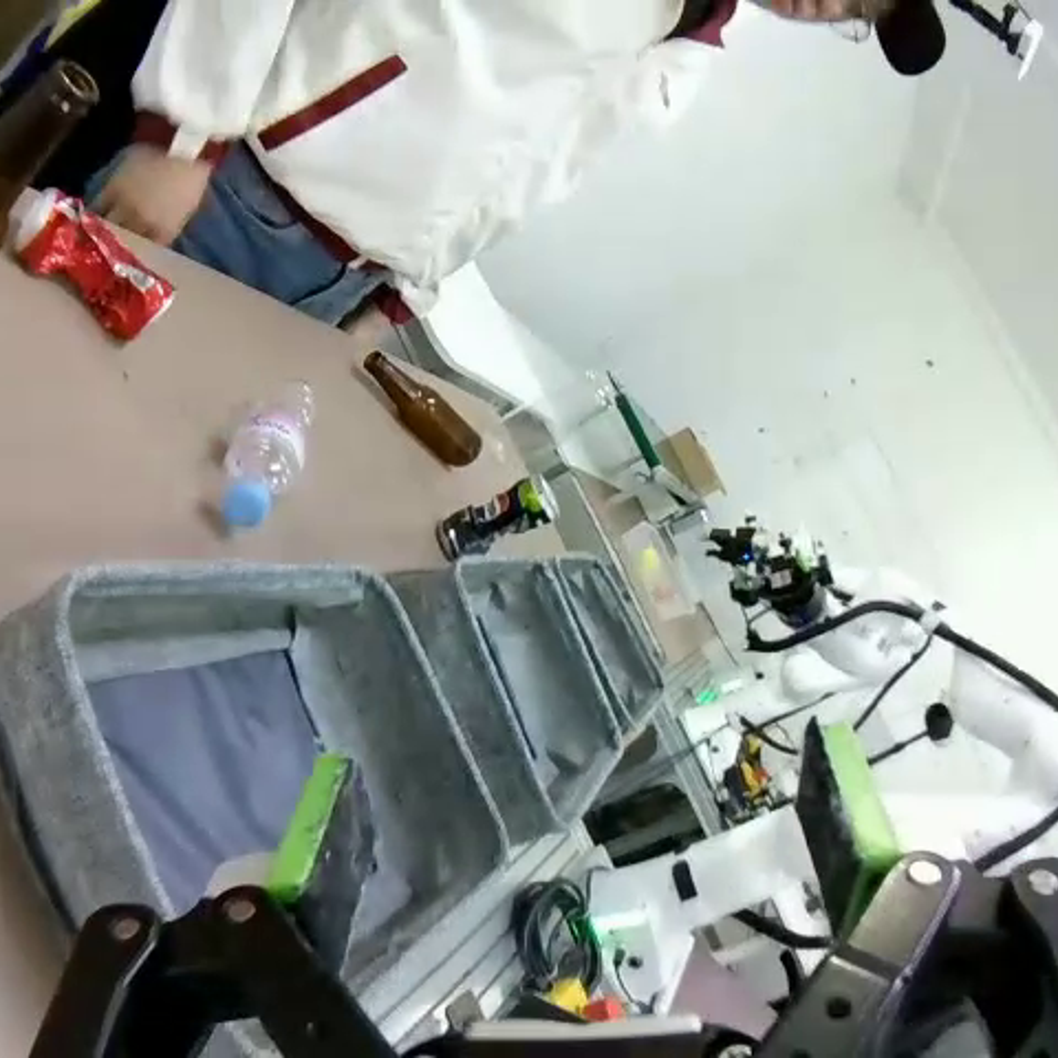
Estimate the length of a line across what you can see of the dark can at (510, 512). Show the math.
True size ≈ 12.9 cm
Edge pixels: (442, 546), (549, 494)
Size in the image = √((549 − 442)² + (546 − 494)²) = 119 px
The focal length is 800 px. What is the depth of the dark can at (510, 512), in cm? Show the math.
Distance from the camera = focal length × true size ÷ size in the image = 800 × 12.9 ÷ 119 = 86.7 cm
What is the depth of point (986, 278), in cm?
289.8
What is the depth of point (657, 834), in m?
2.42
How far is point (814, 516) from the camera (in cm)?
338.4
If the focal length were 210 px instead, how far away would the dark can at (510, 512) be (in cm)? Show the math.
Distance from the camera = focal length × true size ÷ size in the image = 210 × 12.9 ÷ 119 = 22.8 cm
